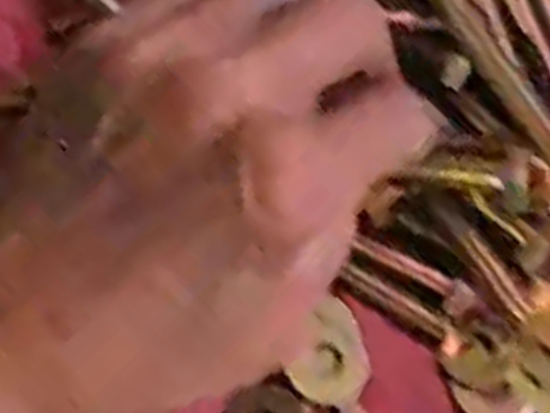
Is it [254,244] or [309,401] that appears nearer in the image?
[254,244]

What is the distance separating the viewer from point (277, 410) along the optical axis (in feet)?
1.014

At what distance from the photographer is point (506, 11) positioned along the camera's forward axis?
0.319m

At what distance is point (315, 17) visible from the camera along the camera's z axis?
26.2cm

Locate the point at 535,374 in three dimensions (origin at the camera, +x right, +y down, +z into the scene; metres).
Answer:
(0.078, 0.050, 0.328)

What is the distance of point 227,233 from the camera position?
0.740 ft

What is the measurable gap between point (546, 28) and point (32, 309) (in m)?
0.179

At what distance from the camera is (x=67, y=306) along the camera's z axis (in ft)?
0.760

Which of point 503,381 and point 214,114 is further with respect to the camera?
point 503,381

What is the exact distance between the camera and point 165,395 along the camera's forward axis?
0.788ft

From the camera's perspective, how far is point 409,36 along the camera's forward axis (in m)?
0.332

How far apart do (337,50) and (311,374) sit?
0.102 m

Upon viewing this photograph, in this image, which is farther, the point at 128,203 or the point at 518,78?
the point at 518,78

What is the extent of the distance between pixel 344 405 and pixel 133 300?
0.105 metres

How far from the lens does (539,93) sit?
32.4cm

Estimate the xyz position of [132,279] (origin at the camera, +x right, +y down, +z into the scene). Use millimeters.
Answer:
(-31, 16, 231)

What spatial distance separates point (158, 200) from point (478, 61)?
5.15 inches

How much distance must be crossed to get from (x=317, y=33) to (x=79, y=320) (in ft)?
0.295

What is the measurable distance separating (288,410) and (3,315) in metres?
0.105

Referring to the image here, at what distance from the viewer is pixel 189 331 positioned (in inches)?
9.25

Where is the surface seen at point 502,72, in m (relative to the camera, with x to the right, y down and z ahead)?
(0.068, -0.040, 0.321)
